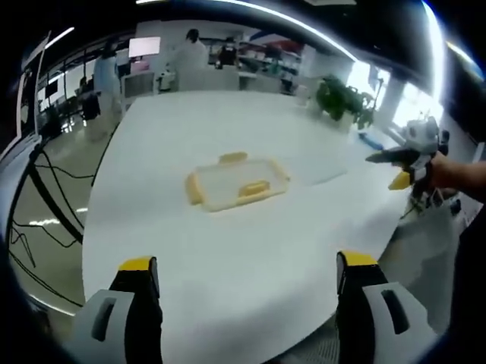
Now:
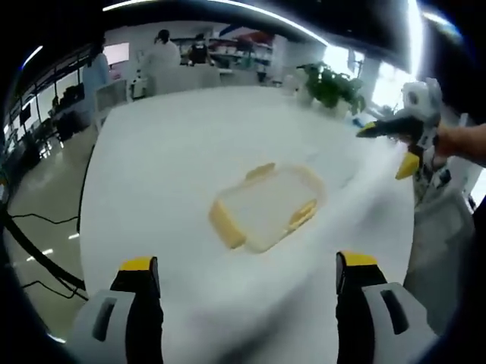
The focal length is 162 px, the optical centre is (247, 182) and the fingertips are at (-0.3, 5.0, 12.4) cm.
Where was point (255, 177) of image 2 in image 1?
[229, 162]
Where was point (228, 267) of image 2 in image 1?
[184, 218]
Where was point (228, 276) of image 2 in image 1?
[182, 222]
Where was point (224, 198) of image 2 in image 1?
[199, 172]
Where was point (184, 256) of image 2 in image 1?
[158, 204]
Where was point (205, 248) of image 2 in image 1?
[174, 201]
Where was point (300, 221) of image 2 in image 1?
[250, 197]
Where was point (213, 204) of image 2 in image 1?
[189, 175]
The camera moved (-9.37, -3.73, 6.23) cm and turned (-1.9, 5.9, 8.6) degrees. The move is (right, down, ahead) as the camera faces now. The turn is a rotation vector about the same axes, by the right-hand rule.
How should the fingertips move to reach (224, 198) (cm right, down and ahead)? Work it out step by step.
In image 1: (199, 172)
Lens distortion: small
Without the rotation = (199, 172) rotated by (1.9, -5.9, -8.6) degrees = (179, 175)
Shift in x = 179 − 224 = -45 px
Pixels from centre = 179 − 247 = -68 px
Depth = (focal length × move right − pixels from centre × move ahead) / shift = (162 × (-9.37) − (-68) × 6.23) / (-45) = (-1517.94 − (-423.64)) / (-45) = -1094.3 / (-45) = 24.3 cm
Right of the camera = (x − centre x) × depth / focal length = (224 − 247) × 24.3 / 162 = -3.4 cm
Down from the camera = (y − centre y) × depth / focal length = (198 − 182) × 24.3 / 162 = 2.4 cm
From the fingertips = (right, down, depth) − fingertips = (-3.4, 2.4, 24.3) − (-0.3, 5.0, 12.4) = (-3.1, -2.6, 11.9) cm
If I closed now, would that point be between the fingertips? no
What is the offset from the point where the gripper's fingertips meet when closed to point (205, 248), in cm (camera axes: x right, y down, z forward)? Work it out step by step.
In image 1: (174, 201)
Lens distortion: too large to triangulate
Depth by eye ≈ 18.5 cm
Right of the camera ≈ -5.3 cm
Down from the camera ≈ 8.3 cm
From the fingertips = (right, down, depth) − fingertips = (-5.3, 8.3, 18.5) − (-0.3, 5.0, 12.4) = (-5.0, 3.3, 6.1) cm
If I closed now, would that point be between the fingertips? no
